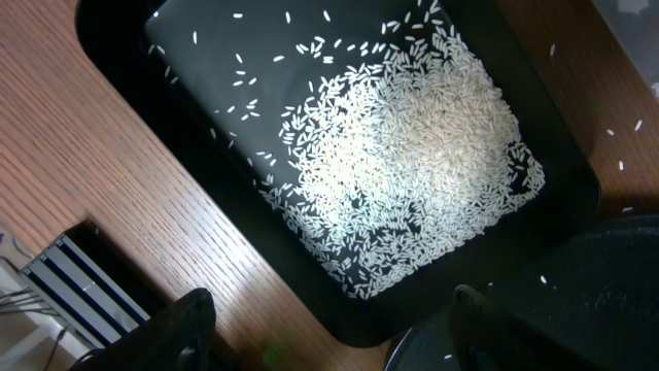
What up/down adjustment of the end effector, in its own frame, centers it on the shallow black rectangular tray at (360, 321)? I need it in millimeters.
126 mm down.
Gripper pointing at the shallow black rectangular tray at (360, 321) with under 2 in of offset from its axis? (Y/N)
N.
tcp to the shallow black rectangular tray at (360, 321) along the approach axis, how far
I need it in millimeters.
108 mm forward.
